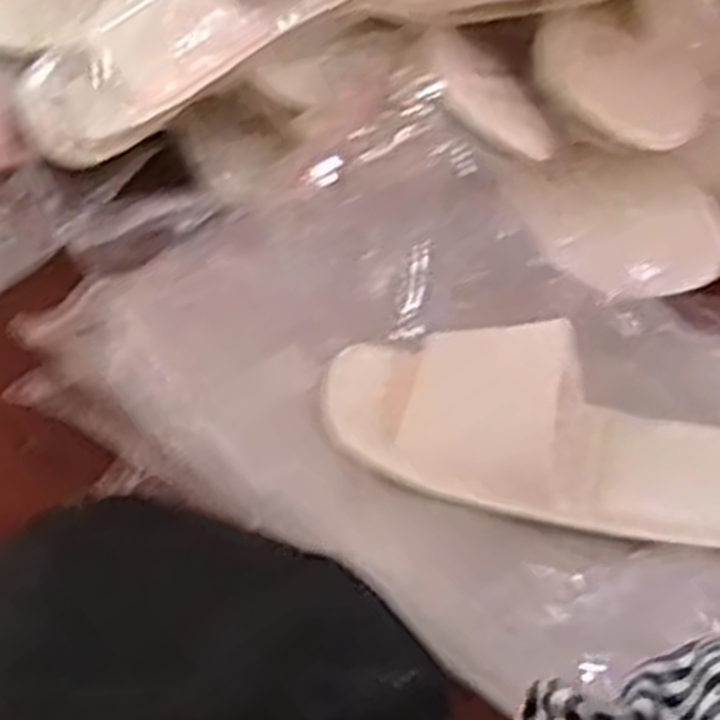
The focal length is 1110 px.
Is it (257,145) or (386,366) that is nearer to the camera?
(386,366)

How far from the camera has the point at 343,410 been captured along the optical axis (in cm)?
59.3

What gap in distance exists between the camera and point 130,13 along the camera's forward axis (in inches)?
26.34

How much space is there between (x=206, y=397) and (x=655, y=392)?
24.3 cm

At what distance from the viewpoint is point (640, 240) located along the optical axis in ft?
2.20

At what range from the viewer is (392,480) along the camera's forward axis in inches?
22.37

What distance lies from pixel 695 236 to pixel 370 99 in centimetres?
20.2

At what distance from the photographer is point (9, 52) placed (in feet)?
2.62

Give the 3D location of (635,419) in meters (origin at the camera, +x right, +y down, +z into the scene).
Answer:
(0.143, 0.034, 0.618)

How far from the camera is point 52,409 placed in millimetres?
573

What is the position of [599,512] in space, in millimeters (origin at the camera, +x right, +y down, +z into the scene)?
(118, 77, 573)

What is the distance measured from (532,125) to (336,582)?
0.33m

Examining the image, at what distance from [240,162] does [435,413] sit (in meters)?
0.23

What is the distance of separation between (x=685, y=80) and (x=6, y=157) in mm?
424

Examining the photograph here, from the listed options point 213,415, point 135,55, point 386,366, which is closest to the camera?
point 213,415

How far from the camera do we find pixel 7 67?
0.80 metres

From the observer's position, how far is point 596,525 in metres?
0.57

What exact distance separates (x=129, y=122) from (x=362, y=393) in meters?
0.25

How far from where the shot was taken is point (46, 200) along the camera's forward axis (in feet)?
2.40

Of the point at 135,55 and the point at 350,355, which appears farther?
the point at 135,55

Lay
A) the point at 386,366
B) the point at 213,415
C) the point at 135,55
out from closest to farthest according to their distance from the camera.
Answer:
the point at 213,415
the point at 386,366
the point at 135,55

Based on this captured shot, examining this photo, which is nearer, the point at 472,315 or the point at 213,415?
the point at 213,415

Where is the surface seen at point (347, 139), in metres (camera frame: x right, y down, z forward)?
(-0.010, -0.128, 0.692)
